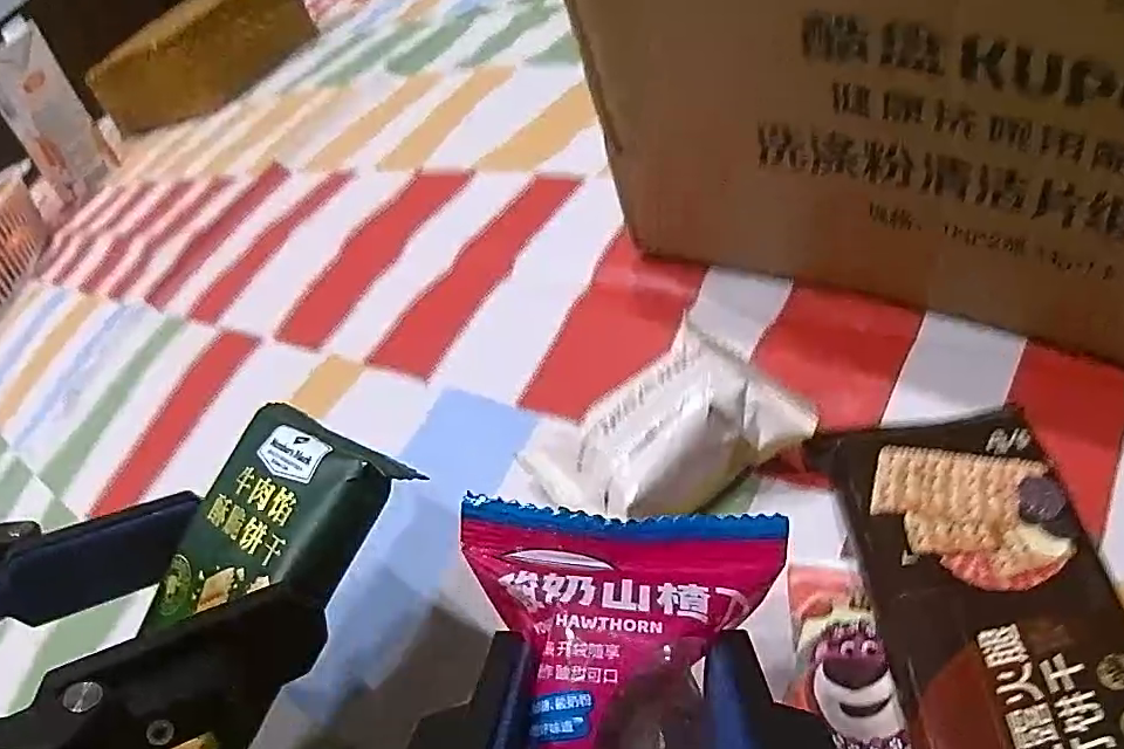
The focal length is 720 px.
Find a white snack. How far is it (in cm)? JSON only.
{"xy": [696, 419], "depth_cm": 17.0}
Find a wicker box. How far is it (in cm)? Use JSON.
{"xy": [213, 45], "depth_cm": 50.2}
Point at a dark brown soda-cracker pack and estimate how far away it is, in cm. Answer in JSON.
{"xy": [1014, 646], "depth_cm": 12.0}
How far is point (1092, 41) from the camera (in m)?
0.110
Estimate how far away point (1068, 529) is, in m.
0.136
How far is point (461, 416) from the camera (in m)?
0.227
